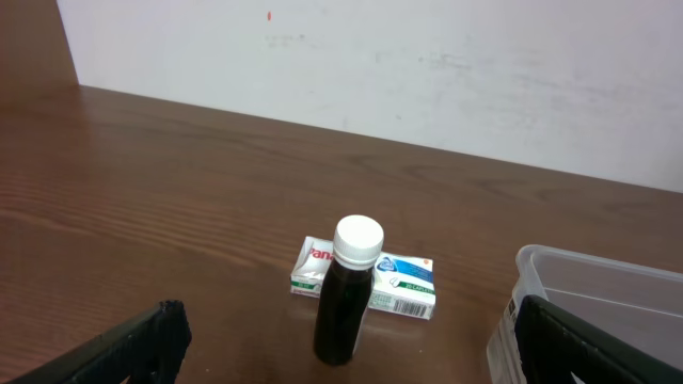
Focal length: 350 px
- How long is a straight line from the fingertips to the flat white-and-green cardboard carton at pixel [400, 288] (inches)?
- About 7.8 inches from the flat white-and-green cardboard carton at pixel [400, 288].
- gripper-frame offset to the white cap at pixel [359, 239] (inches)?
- The TCP reaches the white cap at pixel [359, 239] after a tool-frame translation of 0.4 inches to the right, 1.7 inches down and 4.0 inches forward.
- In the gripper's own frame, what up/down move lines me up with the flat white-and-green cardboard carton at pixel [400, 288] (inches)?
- The up/down offset of the flat white-and-green cardboard carton at pixel [400, 288] from the tool axis, in the gripper frame, is 4.8 inches down.
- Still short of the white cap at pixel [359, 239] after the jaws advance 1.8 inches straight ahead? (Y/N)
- Y
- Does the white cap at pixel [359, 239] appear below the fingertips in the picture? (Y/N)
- N.
